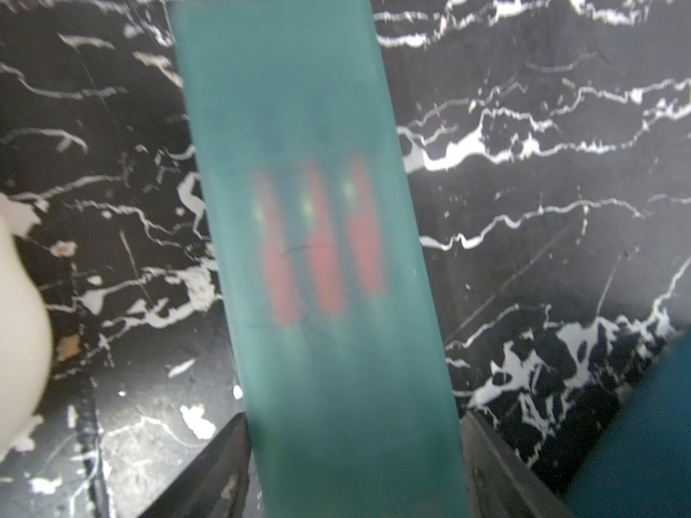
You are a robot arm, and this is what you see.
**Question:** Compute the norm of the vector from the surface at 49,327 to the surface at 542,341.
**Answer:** Roughly 187 millimeters.

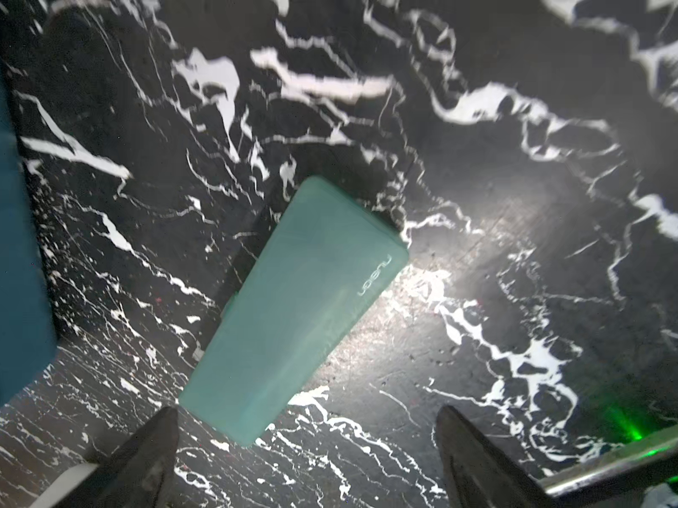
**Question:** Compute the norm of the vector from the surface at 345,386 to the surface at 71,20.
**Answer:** Roughly 279 millimeters.

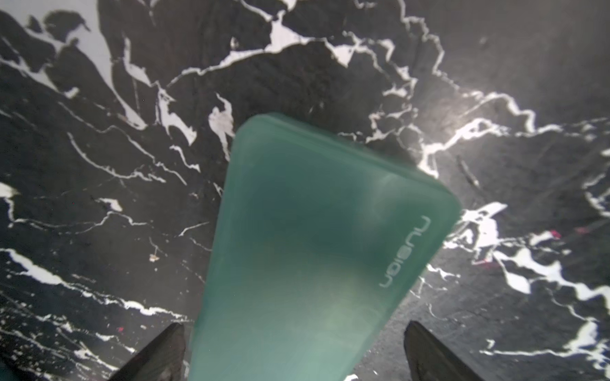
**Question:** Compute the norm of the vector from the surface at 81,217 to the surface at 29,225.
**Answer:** Roughly 30 millimeters.

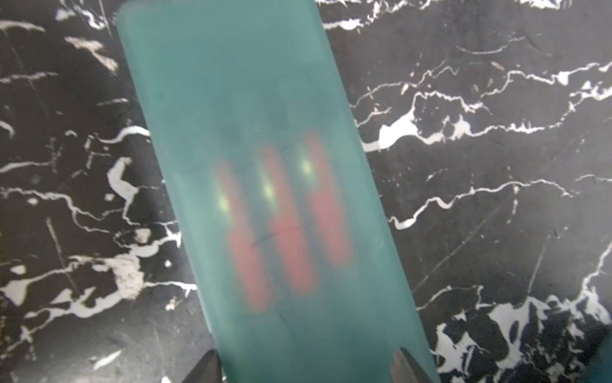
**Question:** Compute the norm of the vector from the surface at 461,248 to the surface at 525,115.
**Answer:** Roughly 73 millimeters.

